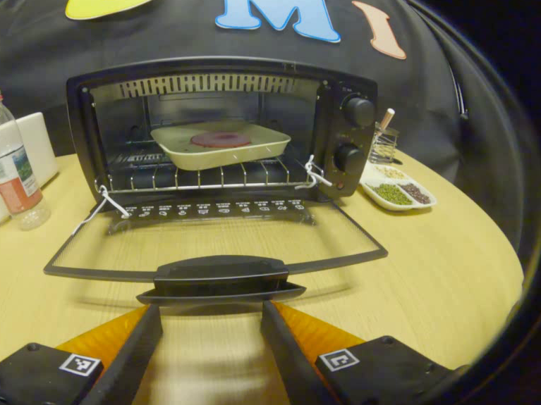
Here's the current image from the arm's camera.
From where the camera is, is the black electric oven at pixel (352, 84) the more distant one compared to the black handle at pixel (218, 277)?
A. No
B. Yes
B.
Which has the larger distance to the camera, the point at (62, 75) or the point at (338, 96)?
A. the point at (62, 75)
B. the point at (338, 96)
A.
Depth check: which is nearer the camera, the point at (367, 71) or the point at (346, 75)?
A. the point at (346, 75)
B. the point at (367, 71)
A.
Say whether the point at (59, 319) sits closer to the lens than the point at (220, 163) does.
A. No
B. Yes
B.
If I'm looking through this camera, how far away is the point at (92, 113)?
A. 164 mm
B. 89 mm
A.
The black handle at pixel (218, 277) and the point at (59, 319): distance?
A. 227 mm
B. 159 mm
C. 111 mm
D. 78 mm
B.
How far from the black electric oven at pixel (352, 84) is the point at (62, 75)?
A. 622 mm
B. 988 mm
A.
